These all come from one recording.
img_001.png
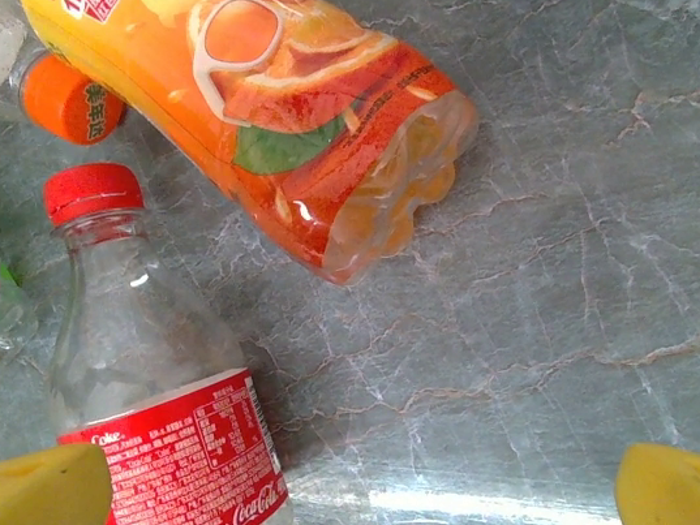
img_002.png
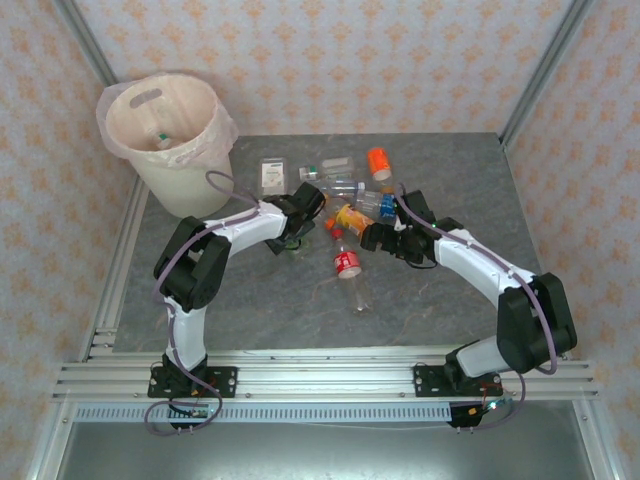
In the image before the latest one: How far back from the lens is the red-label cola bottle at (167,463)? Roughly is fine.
14 cm
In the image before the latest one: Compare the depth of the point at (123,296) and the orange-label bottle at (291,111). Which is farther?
The point at (123,296)
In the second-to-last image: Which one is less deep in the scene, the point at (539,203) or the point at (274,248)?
The point at (539,203)
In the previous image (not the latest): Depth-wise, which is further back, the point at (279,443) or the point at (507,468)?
The point at (279,443)
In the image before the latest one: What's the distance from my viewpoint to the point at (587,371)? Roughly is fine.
15 cm
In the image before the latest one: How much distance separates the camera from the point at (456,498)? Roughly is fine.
17 cm
